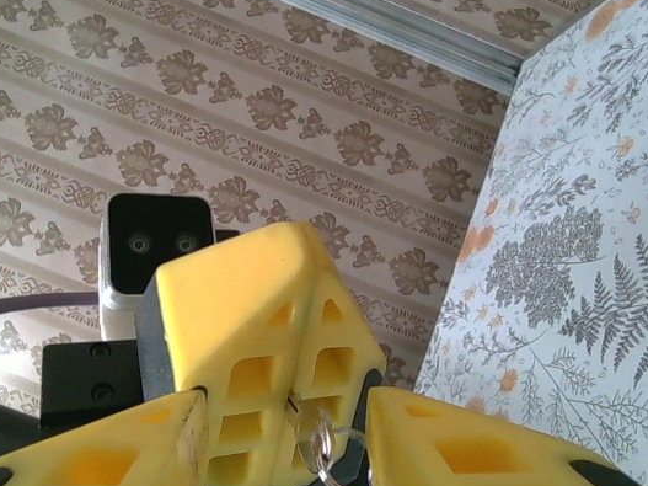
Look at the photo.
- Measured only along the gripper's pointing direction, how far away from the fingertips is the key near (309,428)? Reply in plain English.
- That'd be 0.7 centimetres.
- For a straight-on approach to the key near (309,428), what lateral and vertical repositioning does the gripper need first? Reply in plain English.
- I'd say 0.5 centimetres right and 1.3 centimetres down.
